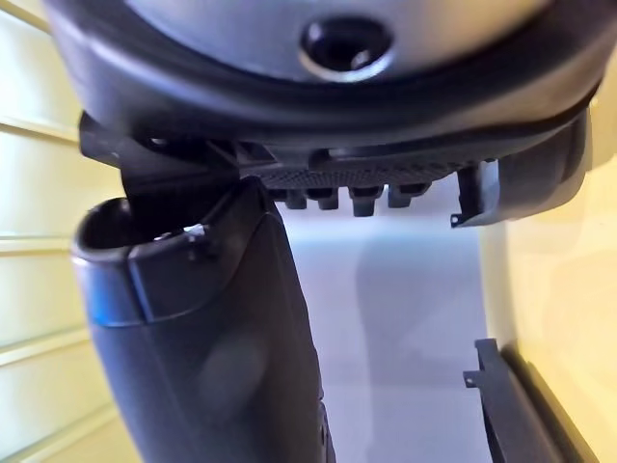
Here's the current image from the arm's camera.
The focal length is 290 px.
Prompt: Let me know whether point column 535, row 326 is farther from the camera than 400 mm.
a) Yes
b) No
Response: b)

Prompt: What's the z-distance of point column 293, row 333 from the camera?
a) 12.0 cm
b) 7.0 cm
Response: b)

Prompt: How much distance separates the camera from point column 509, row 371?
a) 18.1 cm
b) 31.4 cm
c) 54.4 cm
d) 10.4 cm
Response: a)

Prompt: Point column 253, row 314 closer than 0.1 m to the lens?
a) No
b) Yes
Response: b)

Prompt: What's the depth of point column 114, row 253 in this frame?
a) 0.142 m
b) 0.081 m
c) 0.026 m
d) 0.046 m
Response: d)

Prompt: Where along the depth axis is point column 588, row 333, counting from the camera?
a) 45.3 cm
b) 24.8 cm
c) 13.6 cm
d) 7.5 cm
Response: c)

